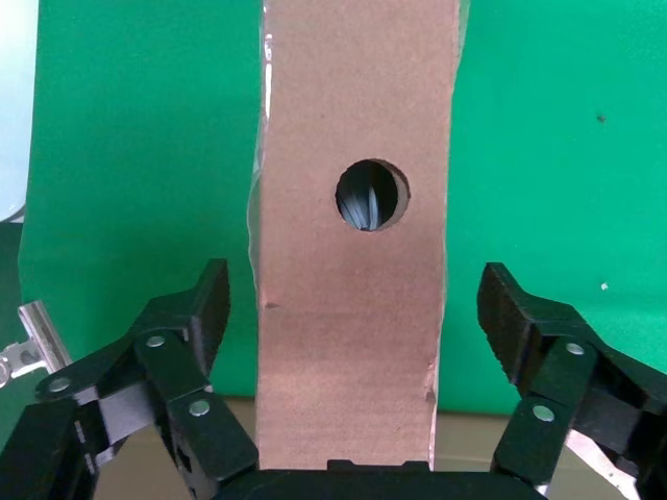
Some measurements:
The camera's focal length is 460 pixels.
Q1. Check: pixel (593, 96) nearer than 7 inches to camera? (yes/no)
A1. No

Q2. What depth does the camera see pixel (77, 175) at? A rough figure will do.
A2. 15 inches

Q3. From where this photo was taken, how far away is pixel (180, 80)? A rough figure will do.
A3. 15 inches

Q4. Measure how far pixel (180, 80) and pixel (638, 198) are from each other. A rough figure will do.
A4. 16 inches

